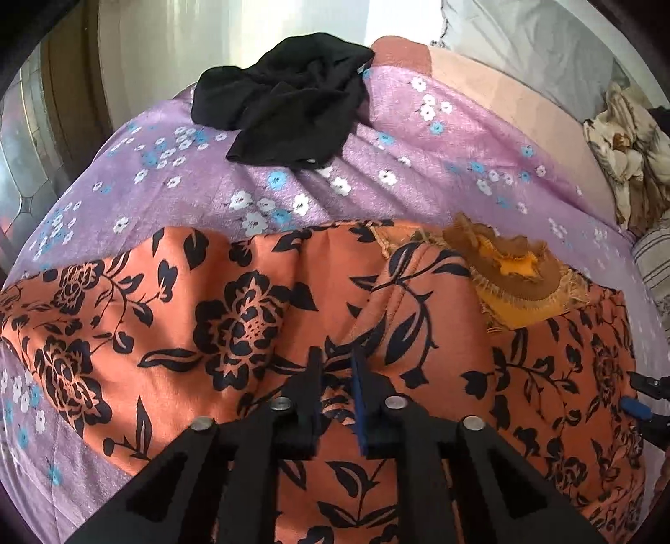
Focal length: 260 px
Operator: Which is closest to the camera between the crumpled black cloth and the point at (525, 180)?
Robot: The crumpled black cloth.
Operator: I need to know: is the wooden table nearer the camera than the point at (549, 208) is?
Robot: No wooden table in view, so I can't say.
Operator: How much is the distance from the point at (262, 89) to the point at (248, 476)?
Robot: Best guess: 351mm.
